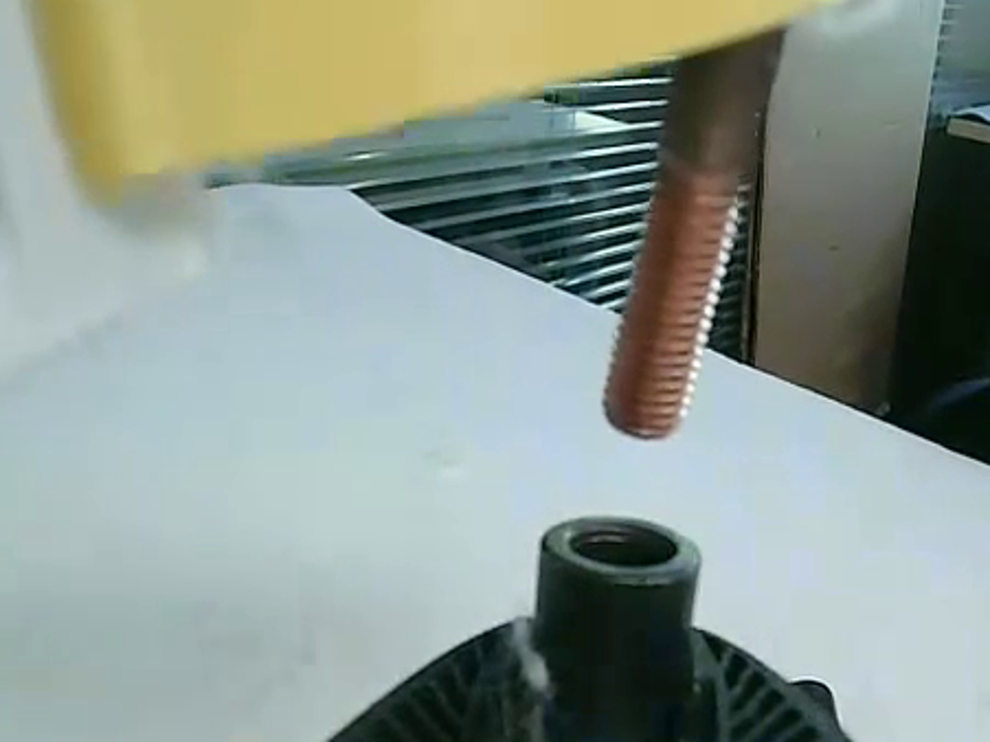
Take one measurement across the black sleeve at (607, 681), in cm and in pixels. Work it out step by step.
Actual size ≈ 2.2 cm
Edges: (523, 678), (692, 685)
Size in pixels = √((692 - 523)² + (685 - 678)²) = 169 px
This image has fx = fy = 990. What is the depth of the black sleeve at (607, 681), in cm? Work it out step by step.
Depth = focal length · actual size / size in pixels = 990 · 2.2 / 169 = 12.9 cm
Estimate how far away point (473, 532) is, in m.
0.363
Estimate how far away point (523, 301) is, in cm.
54.5
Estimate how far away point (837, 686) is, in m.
0.318
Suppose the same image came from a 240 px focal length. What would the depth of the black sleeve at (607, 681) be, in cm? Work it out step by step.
Depth = focal length · actual size / size in pixels = 240 · 2.2 / 169 = 3.1 cm
